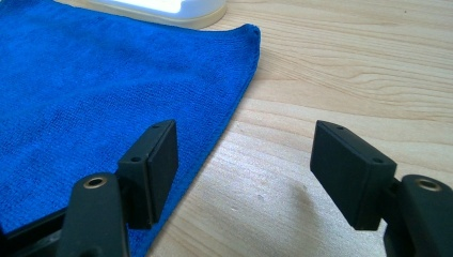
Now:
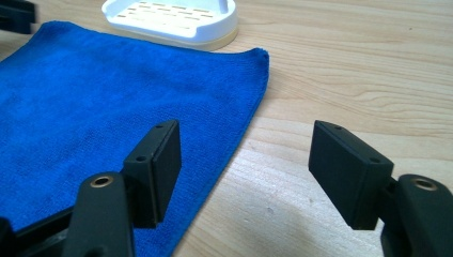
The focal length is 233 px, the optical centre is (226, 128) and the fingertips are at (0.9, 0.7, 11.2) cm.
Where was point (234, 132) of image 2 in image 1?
[221, 114]
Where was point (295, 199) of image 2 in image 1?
[287, 186]
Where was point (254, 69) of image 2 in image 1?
[243, 48]
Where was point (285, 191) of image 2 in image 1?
[277, 177]
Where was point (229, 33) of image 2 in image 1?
[216, 10]
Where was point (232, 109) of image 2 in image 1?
[219, 90]
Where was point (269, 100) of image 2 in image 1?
[260, 80]
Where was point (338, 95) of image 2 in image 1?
[332, 77]
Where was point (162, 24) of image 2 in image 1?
out of view
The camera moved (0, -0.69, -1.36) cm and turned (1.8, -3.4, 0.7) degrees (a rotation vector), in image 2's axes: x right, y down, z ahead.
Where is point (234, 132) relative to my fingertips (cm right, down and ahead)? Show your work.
Match in image 1: (221, 114)
Lens distortion: small
Without the rotation = (221, 114) rotated by (-1.8, 3.4, -0.7) degrees = (235, 121)
Disparity in y = 121 − 132 = -11 px
Pixels from centre = 121 − 128 = -7 px
Depth = (focal length × move down − pixels from centre × move ahead) ÷ disparity = (233 × (-0.69) − (-7) × (-1.36)) ÷ (-11) = (-160.77 − 9.52) ÷ (-11) = -170.29 ÷ (-11) = 15.5 cm
Right of the camera = (x − centre x) × depth ÷ focal length = (234 − 226) × 15.5 ÷ 233 = 0.5 cm
Down from the camera = (y − centre y) × depth ÷ focal length = (132 − 128) × 15.5 ÷ 233 = 0.3 cm
From the fingertips = (right, down, depth) − fingertips = (0.5, 0.3, 15.5) − (0.9, 0.7, 11.2) = (-0.4, -0.4, 4.3) cm
Would the fingertips close on that exact spot? no
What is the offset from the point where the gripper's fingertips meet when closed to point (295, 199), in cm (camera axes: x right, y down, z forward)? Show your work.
Match in image 1: (287, 186)
Lens distortion: small
Without the rotation = (287, 186) rotated by (-1.8, 3.4, -0.7) degrees = (303, 194)
Disparity in x = 303 − 295 = 8 px, too small to triangulate
Estimated depth ≈ 12.6 cm
Right of the camera = (x − centre x) × depth ÷ focal length = (295 − 226) × 12.6 ÷ 233 = 3.7 cm
Down from the camera = (y − centre y) × depth ÷ focal length = (199 − 128) × 12.6 ÷ 233 = 3.8 cm
From the fingertips = (right, down, depth) − fingertips = (3.7, 3.8, 12.6) − (0.9, 0.7, 11.2) = (2.8, 3.1, 1.4) cm
Would the fingertips close on that exact spot? no
